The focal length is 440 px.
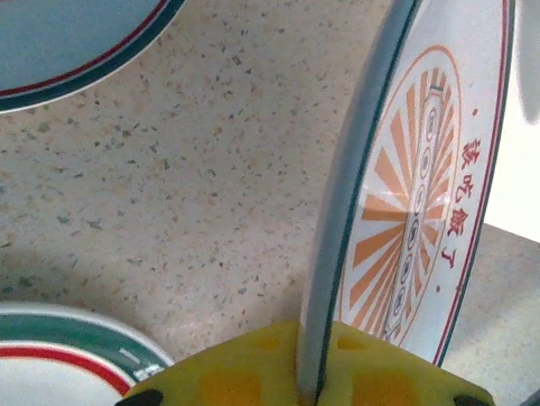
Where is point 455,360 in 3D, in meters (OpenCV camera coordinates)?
(0.159, 0.135, 0.367)

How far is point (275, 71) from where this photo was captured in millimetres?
207

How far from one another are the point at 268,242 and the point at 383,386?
160mm

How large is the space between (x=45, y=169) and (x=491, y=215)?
0.25 meters

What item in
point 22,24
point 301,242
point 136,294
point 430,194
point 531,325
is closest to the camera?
point 22,24

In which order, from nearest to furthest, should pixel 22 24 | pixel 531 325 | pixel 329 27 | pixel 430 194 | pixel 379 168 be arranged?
pixel 379 168 < pixel 22 24 < pixel 430 194 < pixel 329 27 < pixel 531 325

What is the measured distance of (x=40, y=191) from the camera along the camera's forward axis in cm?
16.4

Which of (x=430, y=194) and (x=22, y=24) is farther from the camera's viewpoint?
(x=430, y=194)

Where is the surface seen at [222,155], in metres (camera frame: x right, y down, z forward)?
(-0.022, -0.022, 0.202)

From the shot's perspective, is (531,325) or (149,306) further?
(531,325)

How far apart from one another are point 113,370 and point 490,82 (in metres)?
0.20

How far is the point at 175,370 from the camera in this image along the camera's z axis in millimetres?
71

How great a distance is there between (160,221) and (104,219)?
2.3cm

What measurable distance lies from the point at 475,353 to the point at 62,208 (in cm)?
36.7

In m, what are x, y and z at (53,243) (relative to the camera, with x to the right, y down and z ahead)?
(-0.082, 0.015, 0.171)

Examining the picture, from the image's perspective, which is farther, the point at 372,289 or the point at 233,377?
the point at 372,289

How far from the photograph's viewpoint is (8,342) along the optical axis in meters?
0.16

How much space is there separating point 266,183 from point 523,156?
145 mm

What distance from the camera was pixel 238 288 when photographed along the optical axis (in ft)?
0.73

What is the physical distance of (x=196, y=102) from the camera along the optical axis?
189mm

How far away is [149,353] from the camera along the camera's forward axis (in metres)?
0.18

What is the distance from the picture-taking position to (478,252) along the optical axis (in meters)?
0.35

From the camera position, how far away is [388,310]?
6.02 inches
